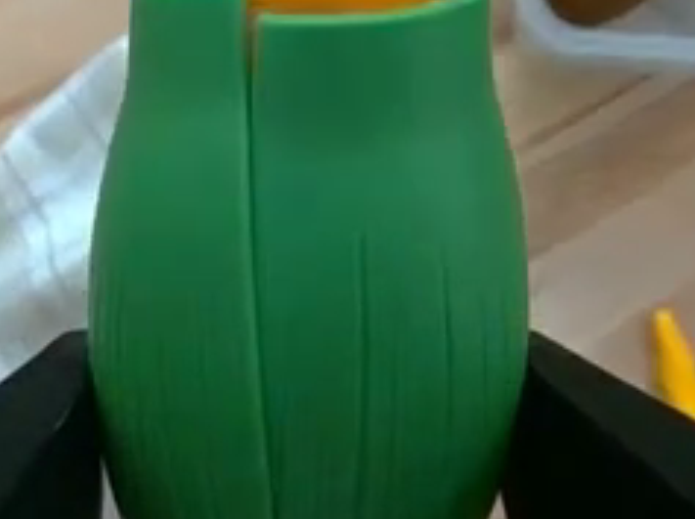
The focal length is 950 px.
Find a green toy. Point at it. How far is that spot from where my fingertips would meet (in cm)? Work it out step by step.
Where the fingertips would meet: pixel (316, 382), depth ~ 11.0 cm
Green toy: pixel (312, 265), depth ~ 8.1 cm
Forward = object depth - fingertip depth = 8.1 - 11.0 = -2.9 cm
Right of the fingertips ~ -0.3 cm
Down from the fingertips ~ -1.5 cm
Straight-line distance = sqrt(forward**2 + right**2 + down**2) = sqrt((-2.9)**2 + (-0.3)**2 + (-1.5)**2) = 3.3 cm
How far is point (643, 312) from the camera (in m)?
0.430
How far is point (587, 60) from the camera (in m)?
0.451
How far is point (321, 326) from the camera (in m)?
0.082
